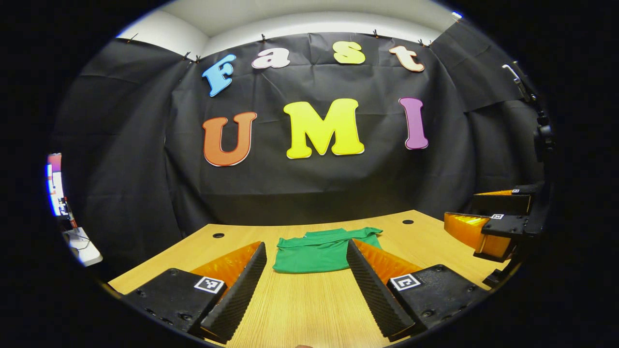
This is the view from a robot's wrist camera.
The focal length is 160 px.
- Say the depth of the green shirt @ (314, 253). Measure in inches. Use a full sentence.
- Seen from the camera, the green shirt @ (314, 253) lies at a depth of 16.8 inches.
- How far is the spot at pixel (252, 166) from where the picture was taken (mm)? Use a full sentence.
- The camera sees the spot at pixel (252, 166) at a depth of 649 millimetres.
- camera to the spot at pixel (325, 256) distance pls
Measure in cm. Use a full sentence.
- Relative to the camera, the spot at pixel (325, 256) sits at a depth of 40.4 centimetres.
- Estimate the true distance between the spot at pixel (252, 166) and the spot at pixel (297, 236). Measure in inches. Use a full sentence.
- The actual distance between the spot at pixel (252, 166) and the spot at pixel (297, 236) is close to 15.2 inches.
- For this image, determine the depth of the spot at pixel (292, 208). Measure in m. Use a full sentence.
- From the viewpoint of this photo, the spot at pixel (292, 208) is 0.661 metres away.
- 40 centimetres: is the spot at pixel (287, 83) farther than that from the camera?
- Yep
